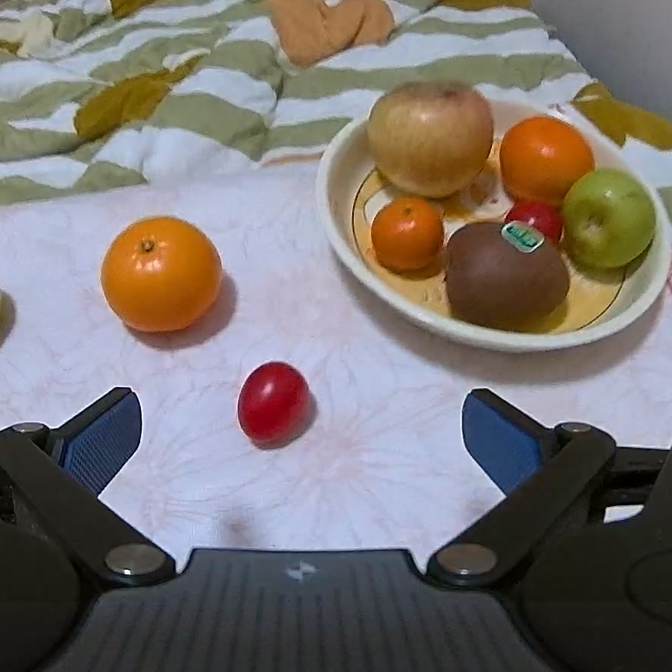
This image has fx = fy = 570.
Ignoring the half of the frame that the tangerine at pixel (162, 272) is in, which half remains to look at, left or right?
right
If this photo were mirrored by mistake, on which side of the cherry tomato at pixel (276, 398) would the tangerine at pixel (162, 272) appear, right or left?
right
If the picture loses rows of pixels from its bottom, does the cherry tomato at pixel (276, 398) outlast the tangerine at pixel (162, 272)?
no
